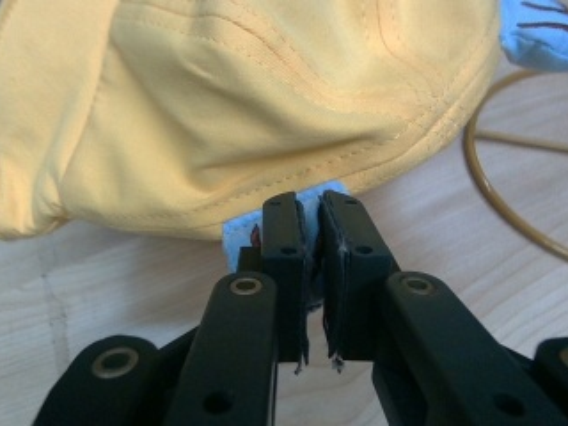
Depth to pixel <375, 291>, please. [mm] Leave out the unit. 80
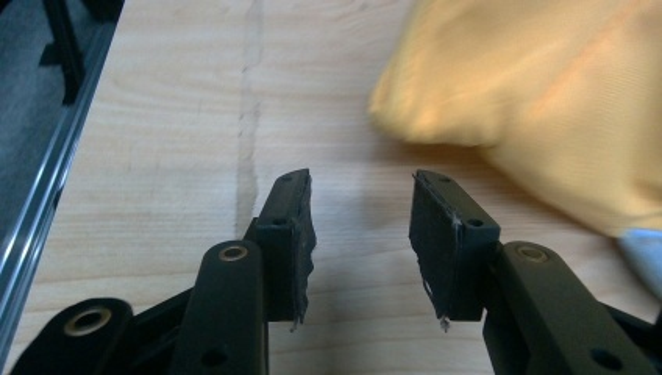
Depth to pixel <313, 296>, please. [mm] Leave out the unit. 124
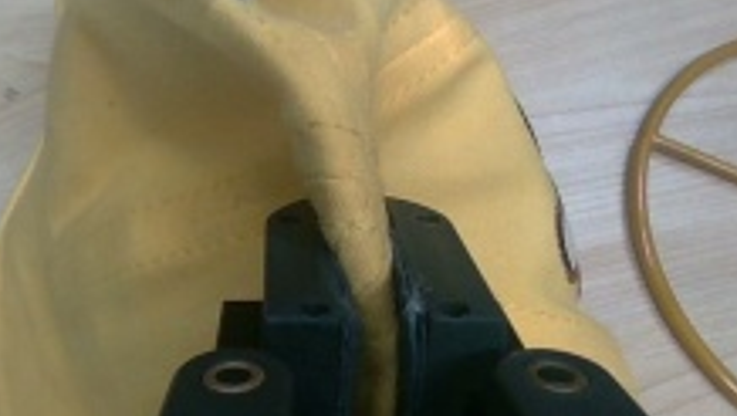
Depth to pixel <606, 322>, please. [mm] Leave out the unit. 229
